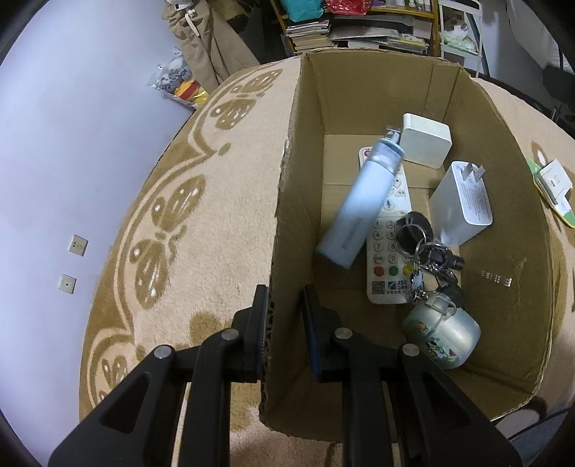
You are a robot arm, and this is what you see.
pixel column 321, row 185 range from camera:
7.8 inches
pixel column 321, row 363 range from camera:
2.5 inches
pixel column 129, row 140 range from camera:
31.2 inches
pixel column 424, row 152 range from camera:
6.7 inches
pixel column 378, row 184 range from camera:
5.8 inches
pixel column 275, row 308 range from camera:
3.3 inches
